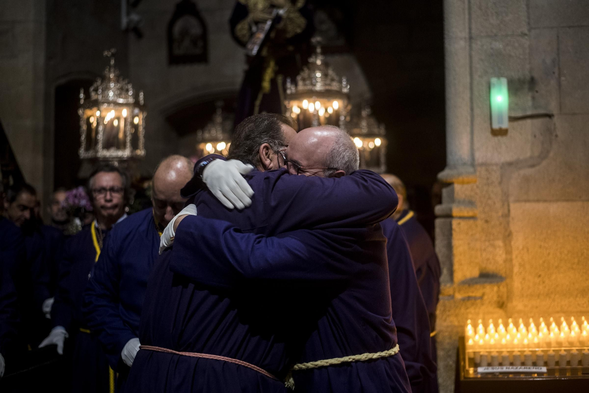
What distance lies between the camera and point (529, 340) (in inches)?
135

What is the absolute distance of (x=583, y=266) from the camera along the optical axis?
160 inches

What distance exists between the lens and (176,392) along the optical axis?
195 cm

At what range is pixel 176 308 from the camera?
200cm

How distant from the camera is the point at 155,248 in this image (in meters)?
3.01

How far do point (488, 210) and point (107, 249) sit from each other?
2.63 m

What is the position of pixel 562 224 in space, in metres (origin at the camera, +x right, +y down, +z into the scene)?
(1.89, 0.20, 4.07)

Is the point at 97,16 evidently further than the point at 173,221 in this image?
Yes

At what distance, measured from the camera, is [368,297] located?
2.09 m

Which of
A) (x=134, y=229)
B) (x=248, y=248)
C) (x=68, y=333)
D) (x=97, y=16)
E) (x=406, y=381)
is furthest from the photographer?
(x=97, y=16)

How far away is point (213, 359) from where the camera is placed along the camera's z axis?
1952 mm

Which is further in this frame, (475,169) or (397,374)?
(475,169)

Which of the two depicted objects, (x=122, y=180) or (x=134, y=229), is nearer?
(x=134, y=229)

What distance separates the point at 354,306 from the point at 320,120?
4.99 meters

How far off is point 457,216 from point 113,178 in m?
2.47

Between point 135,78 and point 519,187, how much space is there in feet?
26.9

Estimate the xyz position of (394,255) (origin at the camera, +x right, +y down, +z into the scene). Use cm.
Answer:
(52, 31, 300)

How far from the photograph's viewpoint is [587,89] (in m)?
4.08

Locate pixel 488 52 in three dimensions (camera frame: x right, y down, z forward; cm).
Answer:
(141, -105, 419)

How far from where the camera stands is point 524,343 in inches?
132

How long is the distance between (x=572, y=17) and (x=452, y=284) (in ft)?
6.86

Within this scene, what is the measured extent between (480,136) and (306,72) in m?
3.05

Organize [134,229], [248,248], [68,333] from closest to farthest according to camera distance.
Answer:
[248,248] → [134,229] → [68,333]
